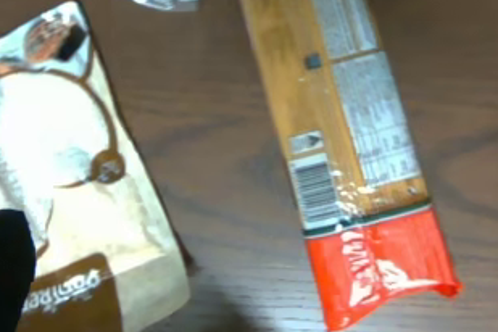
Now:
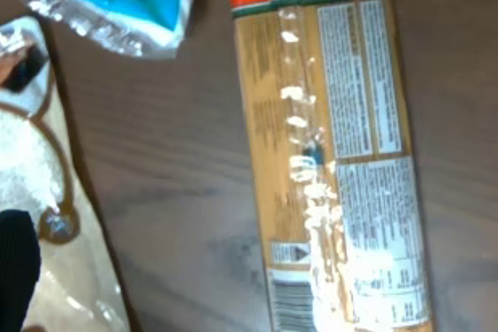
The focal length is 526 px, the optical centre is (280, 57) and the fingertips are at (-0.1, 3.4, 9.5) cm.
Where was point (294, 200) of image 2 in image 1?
[303, 98]
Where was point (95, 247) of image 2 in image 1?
[140, 182]
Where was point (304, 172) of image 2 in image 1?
[307, 75]
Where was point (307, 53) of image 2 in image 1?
out of view
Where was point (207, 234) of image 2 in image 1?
[234, 157]
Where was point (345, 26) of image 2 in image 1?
out of view
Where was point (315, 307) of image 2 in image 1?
[332, 179]
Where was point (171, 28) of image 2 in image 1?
out of view
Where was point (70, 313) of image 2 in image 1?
[124, 240]
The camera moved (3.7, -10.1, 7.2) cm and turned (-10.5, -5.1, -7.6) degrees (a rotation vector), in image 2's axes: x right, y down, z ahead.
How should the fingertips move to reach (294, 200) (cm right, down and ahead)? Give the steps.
Same point in image 1: (303, 98)
Lens distortion: small
With the camera's turn undone = (303, 98) rotated by (10.5, 5.1, 7.6) degrees = (351, 7)
Shift in y = 7 - 200 = -193 px
Pixels from centre = 7 - 57 = -50 px
Depth = (focal length * move down - pixels from centre * move ahead) / shift = (526 * (-10.1) - (-50) * 7.2) / (-193) = (-5312.6 - (-360)) / (-193) = -4952.6 / (-193) = 25.7 cm
Right of the camera = (x - centre x) * depth / focal length = (294 - 280) * 25.7 / 526 = 0.7 cm
Down from the camera = (y - centre y) * depth / focal length = (200 - 57) * 25.7 / 526 = 7.0 cm
From the fingertips = (right, down, depth) - fingertips = (0.7, 7.0, 25.7) - (-0.1, 3.4, 9.5) = (0.8, 3.6, 16.2) cm
Between the fingers? no
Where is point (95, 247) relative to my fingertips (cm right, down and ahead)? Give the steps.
Same point in image 1: (140, 182)
Lens distortion: small
With the camera's turn undone = (140, 182) rotated by (10.5, 5.1, 7.6) degrees = (183, 67)
Shift in y = 67 - 247 = -180 px
Pixels from centre = 67 - 57 = 10 px
Depth = (focal length * move down - pixels from centre * move ahead) / shift = (526 * (-10.1) - 10 * 7.2) / (-180) = (-5312.6 - 72) / (-180) = -5384.6 / (-180) = 29.9 cm
Right of the camera = (x - centre x) * depth / focal length = (95 - 280) * 29.9 / 526 = -10.5 cm
Down from the camera = (y - centre y) * depth / focal length = (247 - 57) * 29.9 / 526 = 10.8 cm
From the fingertips = (right, down, depth) - fingertips = (-10.5, 10.8, 29.9) - (-0.1, 3.4, 9.5) = (-10.4, 7.4, 20.4) cm
Between the fingers? no
